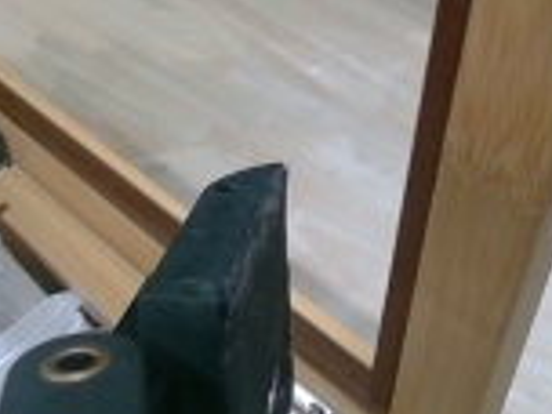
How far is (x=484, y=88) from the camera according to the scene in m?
0.105

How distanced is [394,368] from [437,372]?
1.3cm

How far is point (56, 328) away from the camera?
22.1 cm

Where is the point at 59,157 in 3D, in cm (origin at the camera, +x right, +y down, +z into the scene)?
(-5.8, -1.4, 22.7)

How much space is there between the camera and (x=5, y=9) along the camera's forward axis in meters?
0.227

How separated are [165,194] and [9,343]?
6.1 cm

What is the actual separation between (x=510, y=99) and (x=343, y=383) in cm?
8.6

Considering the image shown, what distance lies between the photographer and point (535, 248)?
0.373 ft

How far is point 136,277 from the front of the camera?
21.4 cm

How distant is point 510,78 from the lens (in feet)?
0.331

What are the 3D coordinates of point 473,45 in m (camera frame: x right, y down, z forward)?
(0.027, -0.022, 0.103)

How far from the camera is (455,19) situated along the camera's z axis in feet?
0.343

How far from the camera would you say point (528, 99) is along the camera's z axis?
0.100 m

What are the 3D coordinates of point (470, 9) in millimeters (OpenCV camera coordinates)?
(26, -26, 102)

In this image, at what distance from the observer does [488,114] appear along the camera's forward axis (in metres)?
0.106

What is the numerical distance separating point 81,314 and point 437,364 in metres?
0.115
